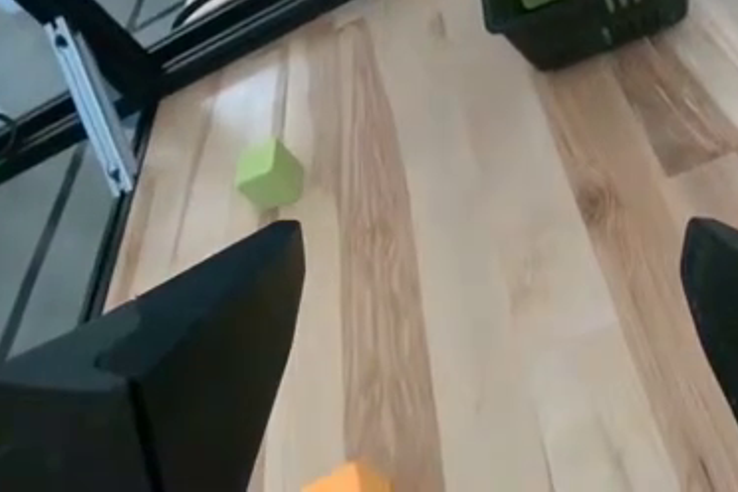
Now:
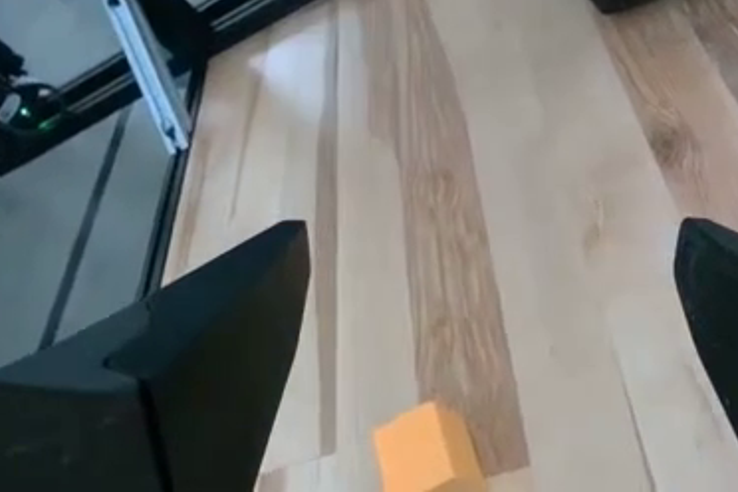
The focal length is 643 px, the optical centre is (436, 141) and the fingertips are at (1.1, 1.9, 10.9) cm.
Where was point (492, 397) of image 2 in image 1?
[418, 458]
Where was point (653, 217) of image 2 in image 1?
[578, 276]
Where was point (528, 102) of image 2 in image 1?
[465, 156]
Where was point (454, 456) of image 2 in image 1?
out of view
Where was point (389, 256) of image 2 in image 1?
[326, 311]
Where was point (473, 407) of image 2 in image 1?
[398, 469]
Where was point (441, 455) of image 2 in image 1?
out of view
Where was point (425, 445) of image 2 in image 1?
out of view
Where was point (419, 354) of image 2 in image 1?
[349, 412]
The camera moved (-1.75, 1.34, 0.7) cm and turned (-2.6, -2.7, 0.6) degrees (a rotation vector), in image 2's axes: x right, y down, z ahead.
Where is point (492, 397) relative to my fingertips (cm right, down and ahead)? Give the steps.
Same point in image 1: (418, 458)
Lens distortion: small
With the camera's turn undone = (418, 458) rotated by (2.6, 2.7, -0.6) degrees = (451, 422)
Disparity in x = 451 - 492 = -41 px
Pixels from centre = 451 - 436 = 15 px
Depth = (focal length * move right - pixels from centre * move ahead) / disparity = (643 * (-1.75) - 15 * 0.7) / (-41) = (-1125.25 - 10.5) / (-41) = -1135.75 / (-41) = 27.7 cm
Right of the camera = (x - centre x) * depth / focal length = (492 - 436) * 27.7 / 643 = 2.4 cm
Down from the camera = (y - centre y) * depth / focal length = (397 - 141) * 27.7 / 643 = 11.0 cm
Offset = (right, down, depth) - fingertips = (2.4, 11.0, 27.7) - (1.1, 1.9, 10.9) = (1.3, 9.1, 16.8) cm
If I closed now, would that point be between the fingertips? no
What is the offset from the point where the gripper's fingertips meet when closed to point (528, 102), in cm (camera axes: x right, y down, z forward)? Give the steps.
Same point in image 1: (465, 156)
Lens distortion: small
With the camera's turn undone = (465, 156) rotated by (2.6, 2.7, -0.6) degrees = (495, 126)
Disparity in x = 495 - 528 = -33 px
Pixels from centre = 495 - 436 = 59 px
Depth = (focal length * move right - pixels from centre * move ahead) / disparity = (643 * (-1.75) - 59 * 0.7) / (-33) = (-1125.25 - 41.3) / (-33) = -1166.55 / (-33) = 35.4 cm
Right of the camera = (x - centre x) * depth / focal length = (528 - 436) * 35.4 / 643 = 5.1 cm
Down from the camera = (y - centre y) * depth / focal length = (102 - 141) * 35.4 / 643 = -2.1 cm
Offset = (right, down, depth) - fingertips = (5.1, -2.1, 35.4) - (1.1, 1.9, 10.9) = (4.0, -4.0, 24.5) cm
If I closed now, would that point be between the fingertips? no
